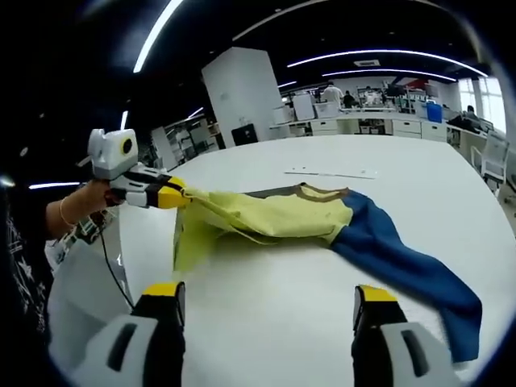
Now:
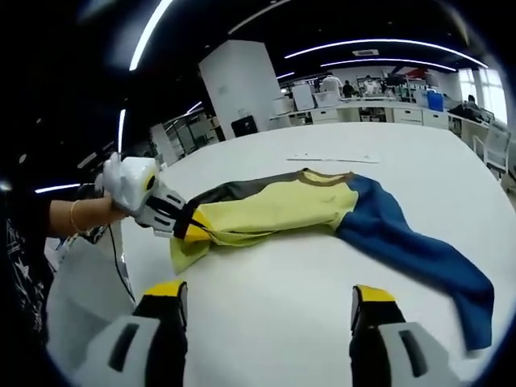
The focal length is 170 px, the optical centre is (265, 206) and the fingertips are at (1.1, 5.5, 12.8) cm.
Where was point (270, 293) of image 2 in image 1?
[267, 301]
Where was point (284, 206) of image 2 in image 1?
[282, 218]
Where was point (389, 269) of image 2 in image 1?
[380, 284]
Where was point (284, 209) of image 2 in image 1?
[282, 221]
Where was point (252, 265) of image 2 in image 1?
[250, 275]
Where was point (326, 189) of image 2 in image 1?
[322, 204]
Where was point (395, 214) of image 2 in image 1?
[388, 231]
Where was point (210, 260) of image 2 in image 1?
[209, 268]
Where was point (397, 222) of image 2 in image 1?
[389, 239]
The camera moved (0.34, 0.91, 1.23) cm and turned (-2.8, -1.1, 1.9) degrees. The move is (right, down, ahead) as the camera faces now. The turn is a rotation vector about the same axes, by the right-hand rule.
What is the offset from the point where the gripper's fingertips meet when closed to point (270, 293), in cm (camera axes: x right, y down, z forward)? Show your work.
In image 1: (267, 301)
Lens distortion: too large to triangulate
Depth by eye ≈ 18.9 cm
Right of the camera ≈ 0.5 cm
Down from the camera ≈ 10.5 cm
Offset = (right, down, depth) - fingertips = (0.5, 10.5, 18.9) - (1.1, 5.5, 12.8) = (-0.6, 5.0, 6.1) cm
If I closed now, would that point be between the fingertips? no
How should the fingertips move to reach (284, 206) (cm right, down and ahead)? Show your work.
In image 1: (282, 218)
Lens distortion: small
With the camera's turn undone = (282, 218) rotated by (2.8, 1.1, -1.9) degrees = (286, 209)
Parallax in y = 209 - 206 = 3 px, too small to triangulate
Depth by eye ≈ 31.0 cm
Right of the camera ≈ 3.3 cm
Down from the camera ≈ 0.0 cm
Offset = (right, down, depth) - fingertips = (3.3, 0.0, 31.0) - (1.1, 5.5, 12.8) = (2.2, -5.5, 18.2) cm
If I closed now, would that point be between the fingertips? no
